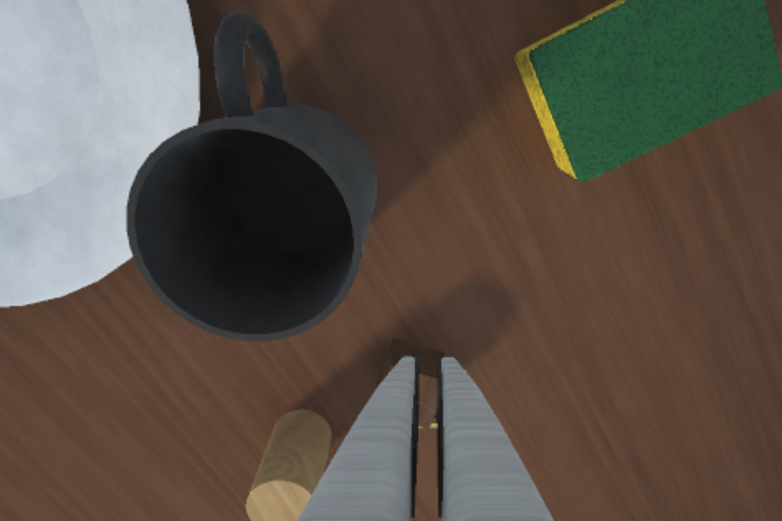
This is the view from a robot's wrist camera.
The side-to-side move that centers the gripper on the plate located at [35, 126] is 19.6 centimeters to the left.
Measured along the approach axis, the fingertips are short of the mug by 16.6 centimeters.
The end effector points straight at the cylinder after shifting 7.5 centimeters to the left and 12.8 centimeters down.
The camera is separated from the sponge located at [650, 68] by 23.3 centimeters.
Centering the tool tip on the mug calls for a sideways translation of 9.4 centimeters to the left.
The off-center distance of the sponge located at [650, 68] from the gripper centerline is 9.7 centimeters to the right.
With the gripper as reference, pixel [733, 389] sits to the right.
